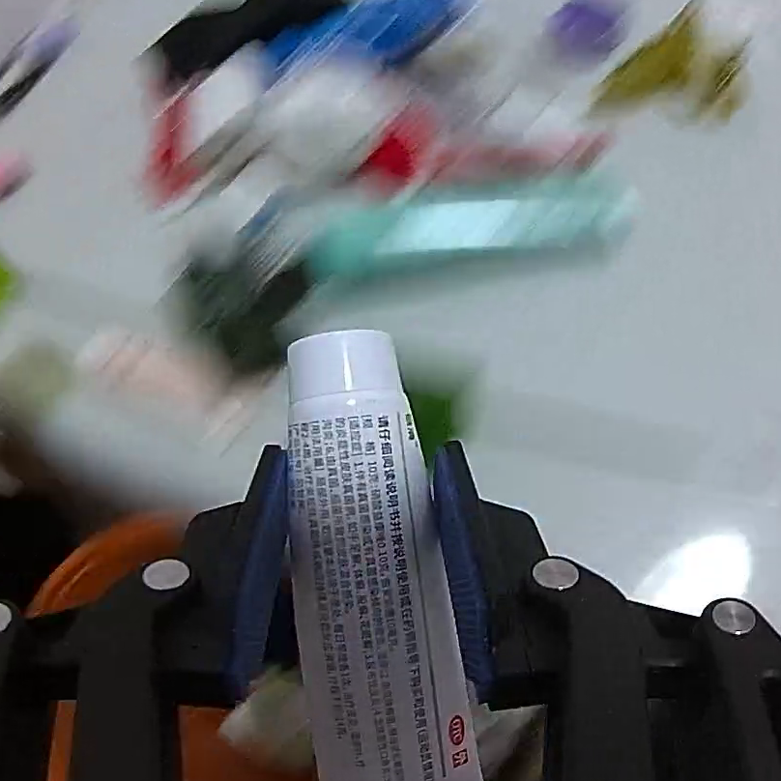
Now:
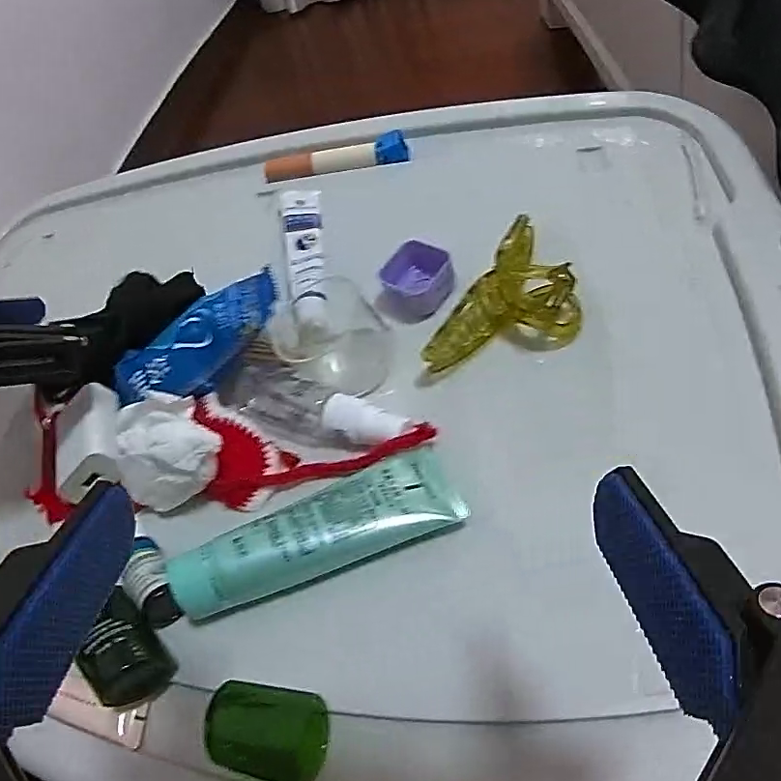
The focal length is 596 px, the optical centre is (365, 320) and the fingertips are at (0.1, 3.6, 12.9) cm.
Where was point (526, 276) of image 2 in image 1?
[695, 51]
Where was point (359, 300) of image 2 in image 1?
[522, 38]
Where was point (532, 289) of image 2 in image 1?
[700, 63]
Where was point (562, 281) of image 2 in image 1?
[728, 65]
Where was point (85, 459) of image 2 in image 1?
[228, 124]
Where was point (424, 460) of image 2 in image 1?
[584, 184]
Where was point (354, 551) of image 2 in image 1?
[509, 248]
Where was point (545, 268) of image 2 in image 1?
[715, 47]
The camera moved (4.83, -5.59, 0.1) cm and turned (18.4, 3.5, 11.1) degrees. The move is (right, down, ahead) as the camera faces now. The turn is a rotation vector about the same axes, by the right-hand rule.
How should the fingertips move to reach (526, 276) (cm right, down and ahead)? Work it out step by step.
In image 1: (695, 51)
Lens distortion: too large to triangulate
Depth by eye ≈ 27.2 cm
Right of the camera ≈ 7.6 cm
Down from the camera ≈ -2.1 cm
Offset = (right, down, depth) - fingertips = (7.6, -2.1, 27.2) - (0.1, 3.6, 12.9) = (7.5, -5.7, 14.3) cm
If I closed now, would that point be between the fingertips? no
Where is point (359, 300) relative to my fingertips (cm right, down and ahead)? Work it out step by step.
In image 1: (522, 38)
Lens distortion: too large to triangulate
Depth by eye ≈ 32.4 cm
Right of the camera = (x - centre x) · depth / focal length = (359 - 365) · 32.4 / 596 = -0.3 cm
Down from the camera = (y - centre y) · depth / focal length = (300 - 320) · 32.4 / 596 = -1.1 cm
Offset = (right, down, depth) - fingertips = (-0.3, -1.1, 32.4) - (0.1, 3.6, 12.9) = (-0.4, -4.7, 19.5) cm
If I closed now, would that point be between the fingertips? no
